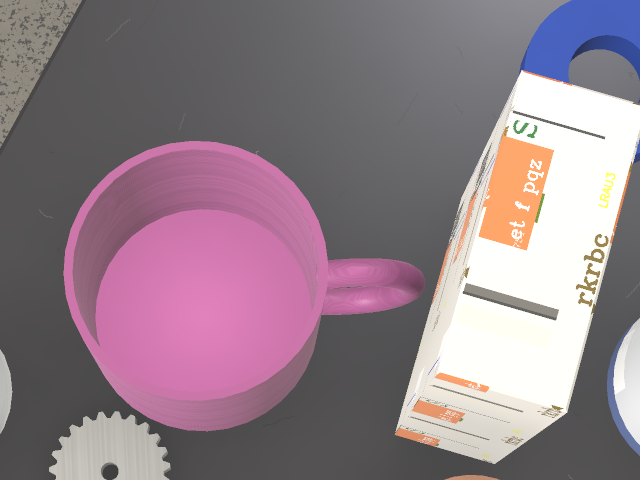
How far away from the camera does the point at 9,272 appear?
0.762m

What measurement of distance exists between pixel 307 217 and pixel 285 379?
65 millimetres

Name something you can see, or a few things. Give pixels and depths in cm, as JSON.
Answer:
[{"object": "mug", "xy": [210, 283], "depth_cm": 75.9}]

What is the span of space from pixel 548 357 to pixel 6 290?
0.262 metres

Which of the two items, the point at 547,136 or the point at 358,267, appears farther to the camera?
the point at 358,267

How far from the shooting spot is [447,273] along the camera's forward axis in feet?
2.302

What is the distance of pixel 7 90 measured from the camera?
1.424 m

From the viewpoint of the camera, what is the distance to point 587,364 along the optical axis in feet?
2.499

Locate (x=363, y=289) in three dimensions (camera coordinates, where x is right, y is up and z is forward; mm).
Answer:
(16, -19, 735)

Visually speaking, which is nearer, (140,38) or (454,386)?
(454,386)

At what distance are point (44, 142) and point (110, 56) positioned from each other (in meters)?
0.043

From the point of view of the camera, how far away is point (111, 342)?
0.753 meters

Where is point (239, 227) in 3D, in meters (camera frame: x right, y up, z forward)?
(-0.031, 0.005, 0.764)

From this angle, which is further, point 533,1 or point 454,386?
point 533,1

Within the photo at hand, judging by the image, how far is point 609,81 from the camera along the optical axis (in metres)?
0.785

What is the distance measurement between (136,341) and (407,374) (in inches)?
4.14

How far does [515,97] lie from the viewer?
0.595 meters

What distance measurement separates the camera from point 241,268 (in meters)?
0.761
